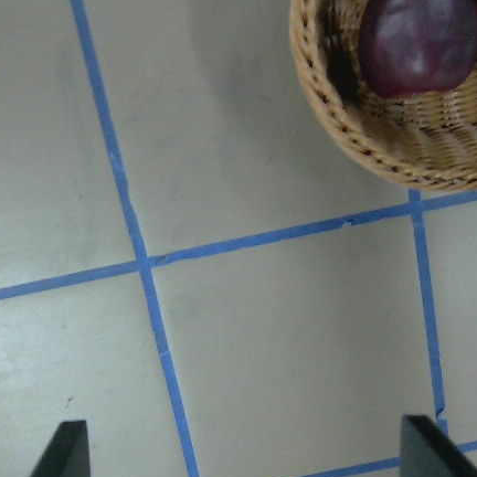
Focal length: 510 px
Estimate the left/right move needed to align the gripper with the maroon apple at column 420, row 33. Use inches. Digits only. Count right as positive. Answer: 5
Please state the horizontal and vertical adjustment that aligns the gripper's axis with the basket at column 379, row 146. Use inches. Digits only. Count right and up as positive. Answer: 4, 4
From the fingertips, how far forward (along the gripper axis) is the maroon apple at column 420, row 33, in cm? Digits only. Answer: 21
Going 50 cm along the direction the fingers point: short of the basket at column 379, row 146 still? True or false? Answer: False
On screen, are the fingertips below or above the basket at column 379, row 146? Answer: Below
